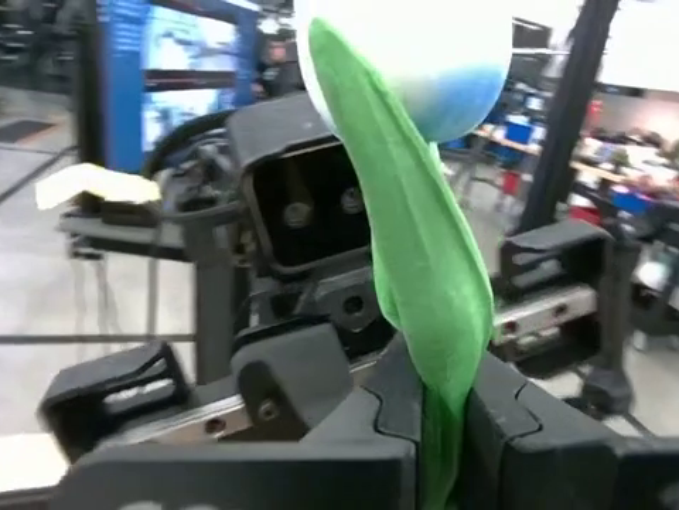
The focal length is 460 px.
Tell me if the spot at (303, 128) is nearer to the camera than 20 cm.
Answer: yes
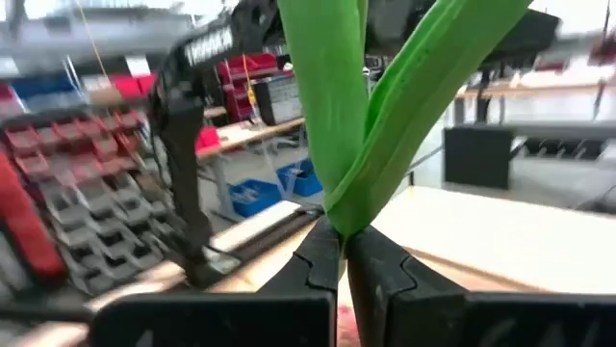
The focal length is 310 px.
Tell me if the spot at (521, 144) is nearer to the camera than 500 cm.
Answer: yes
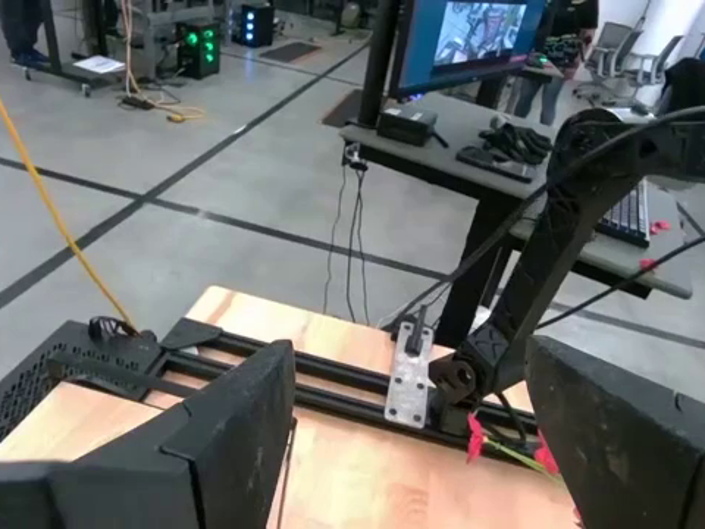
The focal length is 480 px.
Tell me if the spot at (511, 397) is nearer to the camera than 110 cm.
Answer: yes
